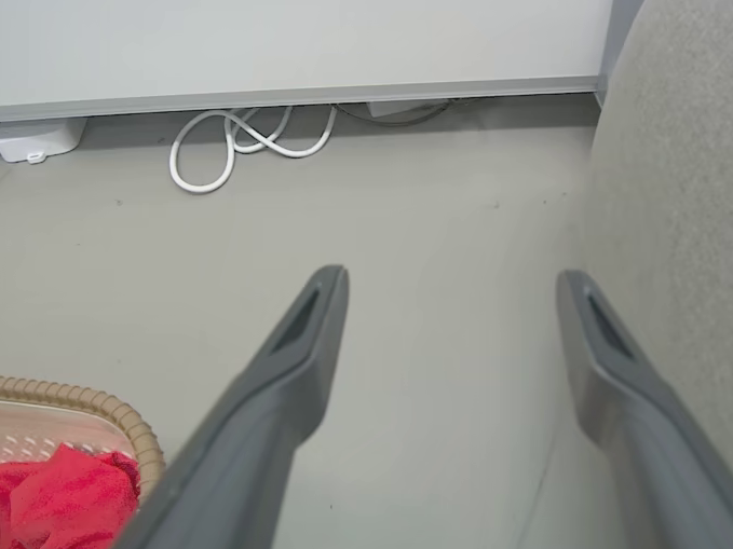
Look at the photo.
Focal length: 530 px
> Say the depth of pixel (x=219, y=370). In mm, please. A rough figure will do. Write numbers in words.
four hundred eighty millimetres
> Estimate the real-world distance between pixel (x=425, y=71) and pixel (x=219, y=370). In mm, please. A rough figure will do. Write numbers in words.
three hundred seventy millimetres
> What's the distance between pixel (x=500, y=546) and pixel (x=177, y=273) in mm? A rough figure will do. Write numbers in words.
three hundred ninety-three millimetres
